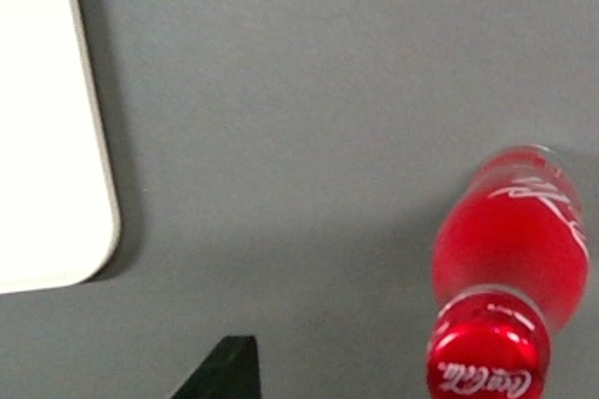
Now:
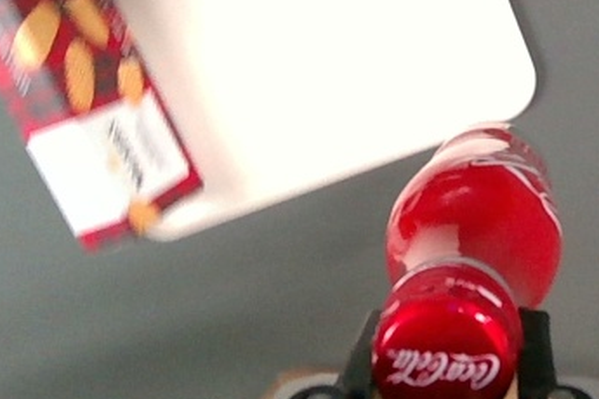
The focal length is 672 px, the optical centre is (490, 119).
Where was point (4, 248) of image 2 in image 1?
out of view
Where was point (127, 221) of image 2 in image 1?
out of view
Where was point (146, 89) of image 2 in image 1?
out of view
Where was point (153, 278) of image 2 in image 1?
out of view
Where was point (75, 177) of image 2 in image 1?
out of view
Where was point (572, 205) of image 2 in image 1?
out of view
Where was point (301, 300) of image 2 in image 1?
out of view
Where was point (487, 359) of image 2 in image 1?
moved
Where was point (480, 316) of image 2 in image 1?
moved
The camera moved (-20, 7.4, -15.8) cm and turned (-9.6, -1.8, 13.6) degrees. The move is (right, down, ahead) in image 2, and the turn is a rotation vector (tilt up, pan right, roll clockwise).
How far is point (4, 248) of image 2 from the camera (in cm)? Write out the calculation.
In image 1: out of view, so can't triangulate
Estimated depth ≈ 57.3 cm
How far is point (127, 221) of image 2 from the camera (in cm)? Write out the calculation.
In image 1: out of view, so can't triangulate
Estimated depth ≈ 45.3 cm
